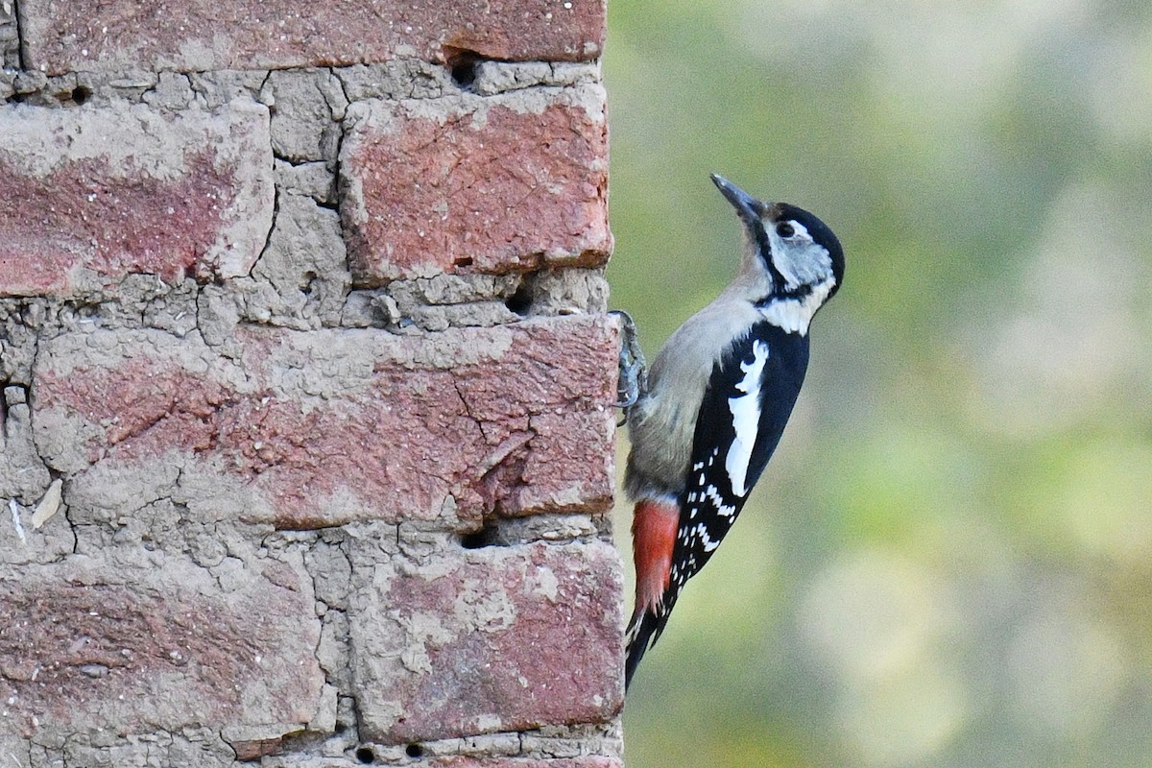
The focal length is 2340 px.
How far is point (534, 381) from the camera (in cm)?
92.3
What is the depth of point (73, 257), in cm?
90.1
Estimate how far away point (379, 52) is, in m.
0.911
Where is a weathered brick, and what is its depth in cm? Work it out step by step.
Position in the image: (333, 421)
Edges: (34, 421), (610, 421)
Size in the image = 610 - 34 = 576 px
True size: about 22.5 cm
Distance = focal length * true size / size in the image = 2340 * 22.5 / 576 = 91.4 cm
